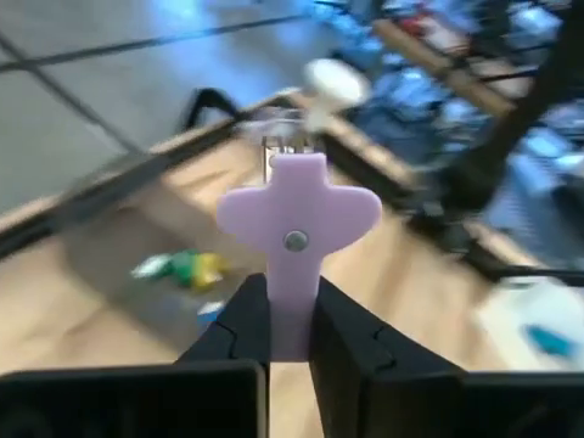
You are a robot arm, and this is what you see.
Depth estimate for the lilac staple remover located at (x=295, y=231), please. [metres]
0.08 meters
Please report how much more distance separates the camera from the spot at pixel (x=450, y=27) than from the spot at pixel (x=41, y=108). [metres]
0.38 meters
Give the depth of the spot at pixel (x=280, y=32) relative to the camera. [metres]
3.70 meters
